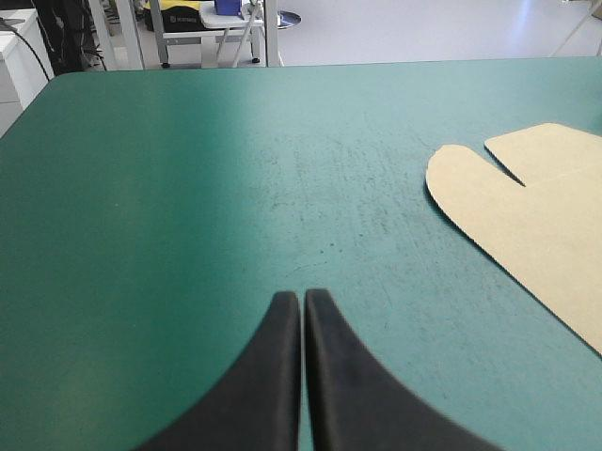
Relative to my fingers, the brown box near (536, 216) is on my right.
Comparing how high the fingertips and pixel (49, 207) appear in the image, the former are lower.
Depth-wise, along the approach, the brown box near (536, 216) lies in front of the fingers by 0.303 m.
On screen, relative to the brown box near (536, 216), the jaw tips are lower.
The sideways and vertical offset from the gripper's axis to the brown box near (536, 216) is 0.225 m to the right and 0.096 m down.
